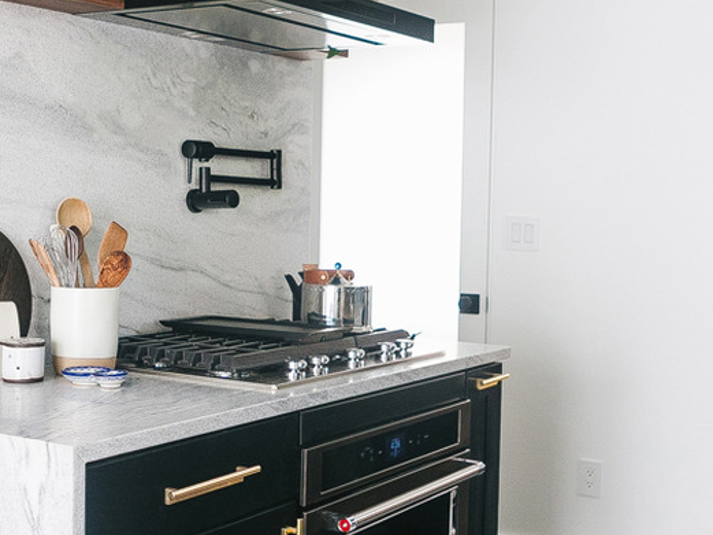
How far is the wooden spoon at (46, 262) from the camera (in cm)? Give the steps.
Edge pixels: (33, 238), (57, 287)
Physical size across the view: about 10.7 cm
Apparent size = sqrt((57 - 33)^2 + (287 - 238)^2) = 55 px
Focal length: about 1200 px
Distance from the camera = focal length * physical size / apparent size = 1200 * 10.7 / 55 = 233.5 cm
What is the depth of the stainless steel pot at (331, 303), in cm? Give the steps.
Edge pixels: (300, 302), (372, 302)
Physical size across the view: about 17.7 cm
Apparent size = 372 - 300 = 72 px
Distance from the camera = focal length * physical size / apparent size = 1200 * 17.7 / 72 = 295.0 cm
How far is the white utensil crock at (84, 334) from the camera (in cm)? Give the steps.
Edge pixels: (60, 287), (60, 372)
Physical size across the view: about 16.9 cm
Apparent size = 372 - 287 = 85 px
Distance from the camera = focal length * physical size / apparent size = 1200 * 16.9 / 85 = 238.6 cm
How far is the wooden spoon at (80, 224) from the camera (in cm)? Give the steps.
Edge pixels: (59, 204), (93, 286)
Physical size across the view: about 18.9 cm
Apparent size = sqrt((93 - 59)^2 + (286 - 204)^2) = 89 px
Distance from the camera = focal length * physical size / apparent size = 1200 * 18.9 / 89 = 254.8 cm
